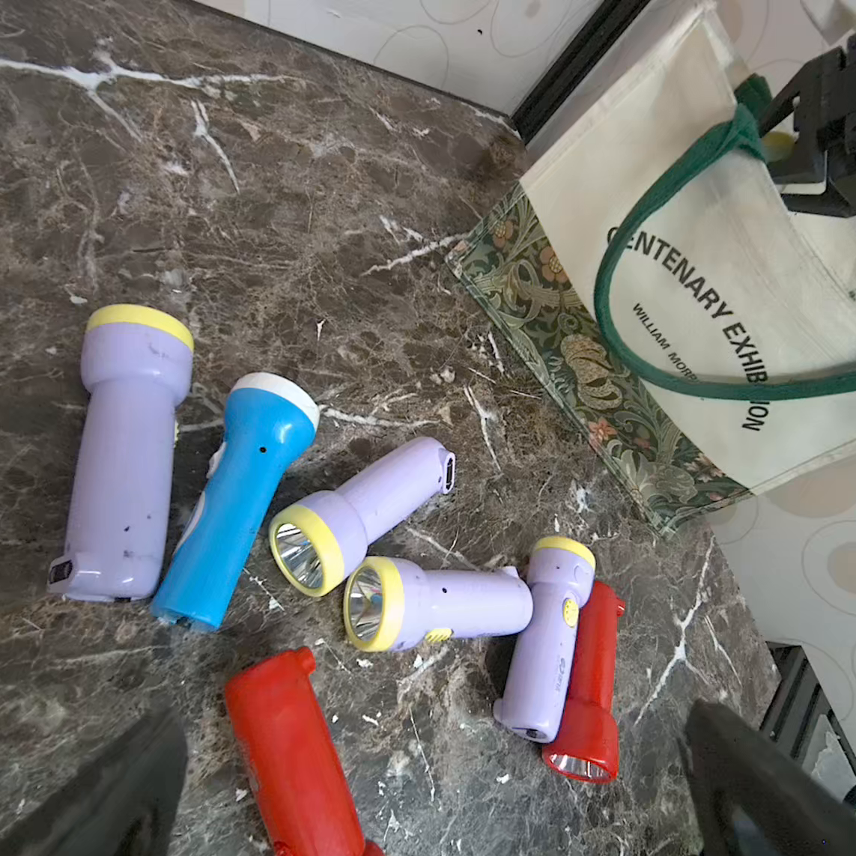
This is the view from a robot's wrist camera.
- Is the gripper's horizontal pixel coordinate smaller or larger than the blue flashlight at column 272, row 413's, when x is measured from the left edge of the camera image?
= larger
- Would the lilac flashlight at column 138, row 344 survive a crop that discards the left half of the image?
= no
